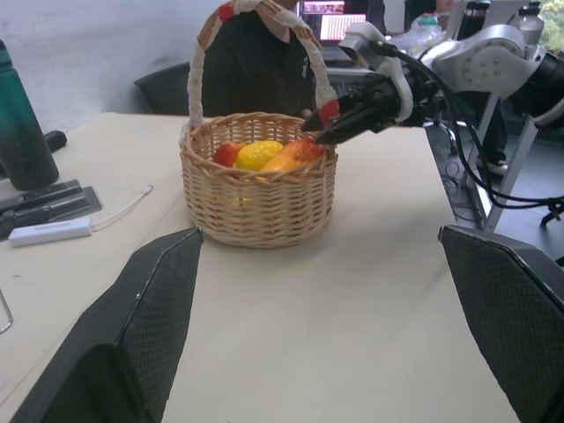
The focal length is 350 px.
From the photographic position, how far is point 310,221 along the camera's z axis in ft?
1.318

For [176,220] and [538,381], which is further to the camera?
[176,220]

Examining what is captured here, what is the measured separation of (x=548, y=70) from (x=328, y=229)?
278 mm

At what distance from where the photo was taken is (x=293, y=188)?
0.360m

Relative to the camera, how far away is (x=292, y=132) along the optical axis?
0.503m

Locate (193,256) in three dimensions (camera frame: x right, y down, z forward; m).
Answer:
(-0.023, 0.012, 0.092)

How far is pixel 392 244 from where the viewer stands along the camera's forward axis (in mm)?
415

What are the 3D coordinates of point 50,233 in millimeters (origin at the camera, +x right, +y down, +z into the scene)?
(-301, 28, 447)

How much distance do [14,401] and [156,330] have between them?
308 mm

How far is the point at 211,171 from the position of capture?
359 millimetres

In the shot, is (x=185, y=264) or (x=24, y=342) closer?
(x=185, y=264)

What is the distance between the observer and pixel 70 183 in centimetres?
55.5

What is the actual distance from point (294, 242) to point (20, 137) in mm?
446

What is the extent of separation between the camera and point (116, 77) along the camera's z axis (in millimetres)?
858

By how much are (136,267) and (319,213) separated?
1.129ft

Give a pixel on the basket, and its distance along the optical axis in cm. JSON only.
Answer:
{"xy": [260, 200], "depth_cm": 36.2}

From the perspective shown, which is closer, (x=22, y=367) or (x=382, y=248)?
(x=22, y=367)

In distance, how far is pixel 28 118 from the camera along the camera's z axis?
20.52 inches
